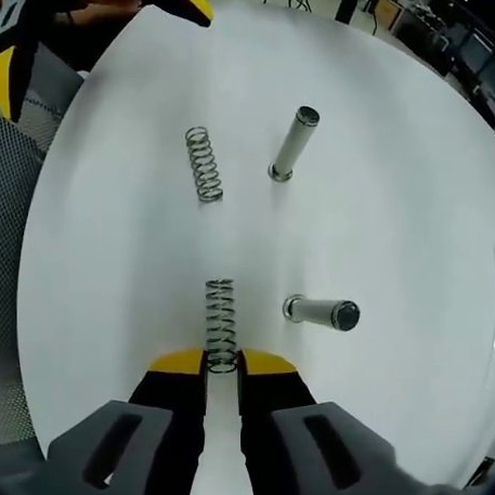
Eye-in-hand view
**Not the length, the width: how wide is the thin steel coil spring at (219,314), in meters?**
0.016 meters.

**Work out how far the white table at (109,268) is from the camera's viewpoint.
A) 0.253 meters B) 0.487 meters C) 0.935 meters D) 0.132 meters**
D

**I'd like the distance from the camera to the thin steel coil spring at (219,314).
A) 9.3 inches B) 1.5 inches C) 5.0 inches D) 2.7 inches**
C

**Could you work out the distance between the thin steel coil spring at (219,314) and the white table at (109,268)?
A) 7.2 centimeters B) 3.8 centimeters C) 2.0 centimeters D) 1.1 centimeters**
A

